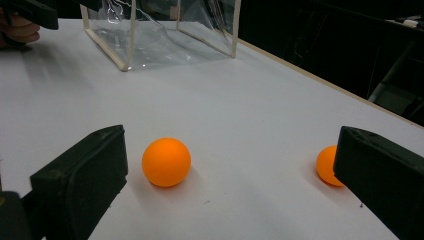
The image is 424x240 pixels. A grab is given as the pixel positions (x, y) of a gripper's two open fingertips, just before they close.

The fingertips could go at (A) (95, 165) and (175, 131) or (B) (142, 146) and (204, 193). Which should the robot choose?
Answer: B

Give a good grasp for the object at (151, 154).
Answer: [[143, 148], [192, 201]]

